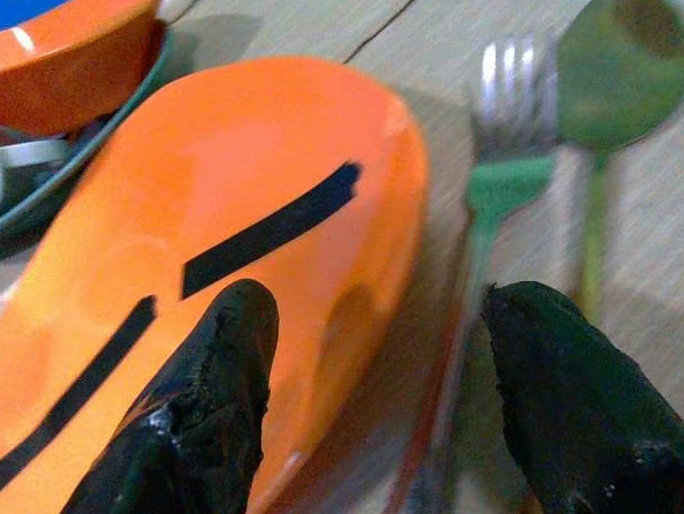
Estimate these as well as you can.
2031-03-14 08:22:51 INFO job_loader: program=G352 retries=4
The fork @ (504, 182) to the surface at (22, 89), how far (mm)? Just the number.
267

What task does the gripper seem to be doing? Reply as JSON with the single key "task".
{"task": "picking up or arranging tableware"}

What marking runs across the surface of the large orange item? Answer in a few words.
Two black stripes

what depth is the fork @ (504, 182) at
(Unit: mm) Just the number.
144

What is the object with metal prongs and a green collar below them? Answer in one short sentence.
It is a fork.

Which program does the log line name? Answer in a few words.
G352

